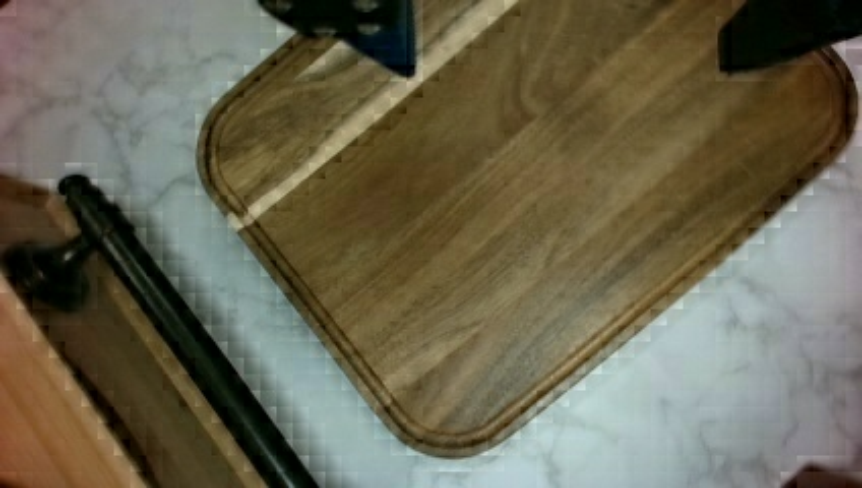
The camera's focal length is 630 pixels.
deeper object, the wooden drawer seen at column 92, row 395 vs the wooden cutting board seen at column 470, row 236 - The wooden cutting board.
